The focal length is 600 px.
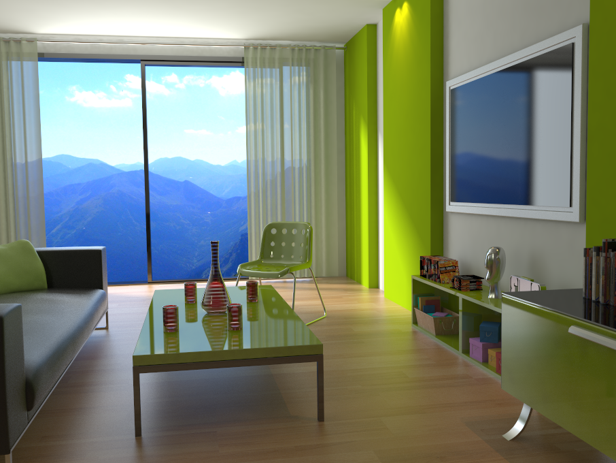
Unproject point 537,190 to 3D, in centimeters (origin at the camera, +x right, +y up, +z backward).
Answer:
(123, 22, -327)

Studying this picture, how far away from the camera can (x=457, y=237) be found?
14.2ft

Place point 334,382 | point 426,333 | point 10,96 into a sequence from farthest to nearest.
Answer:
point 10,96, point 426,333, point 334,382

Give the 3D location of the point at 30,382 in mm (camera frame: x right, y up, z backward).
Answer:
(-1048, -569, -2257)

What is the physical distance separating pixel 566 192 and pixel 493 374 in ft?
3.40

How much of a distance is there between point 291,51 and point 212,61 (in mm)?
873

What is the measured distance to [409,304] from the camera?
5019mm

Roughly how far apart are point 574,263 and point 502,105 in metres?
1.09

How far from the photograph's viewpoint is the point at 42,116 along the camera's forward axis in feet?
38.2

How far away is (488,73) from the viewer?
12.4ft

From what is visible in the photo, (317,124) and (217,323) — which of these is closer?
(217,323)

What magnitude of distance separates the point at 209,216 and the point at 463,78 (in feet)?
30.5

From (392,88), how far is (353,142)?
1.33 metres

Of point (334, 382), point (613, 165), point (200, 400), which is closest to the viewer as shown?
point (613, 165)

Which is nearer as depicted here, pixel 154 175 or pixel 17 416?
pixel 17 416

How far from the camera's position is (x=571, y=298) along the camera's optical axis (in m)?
2.37

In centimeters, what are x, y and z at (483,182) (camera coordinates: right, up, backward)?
(112, 31, -386)

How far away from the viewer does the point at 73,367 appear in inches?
138

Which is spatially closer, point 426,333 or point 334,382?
point 334,382

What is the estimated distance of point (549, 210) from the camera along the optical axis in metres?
3.18

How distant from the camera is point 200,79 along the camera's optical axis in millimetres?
12580

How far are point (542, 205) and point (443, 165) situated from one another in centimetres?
135

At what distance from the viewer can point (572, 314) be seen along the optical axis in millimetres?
2077
